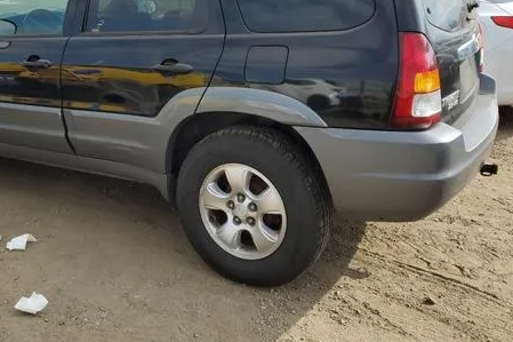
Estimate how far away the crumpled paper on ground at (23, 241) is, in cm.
375.4
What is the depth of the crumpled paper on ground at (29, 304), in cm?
309.0
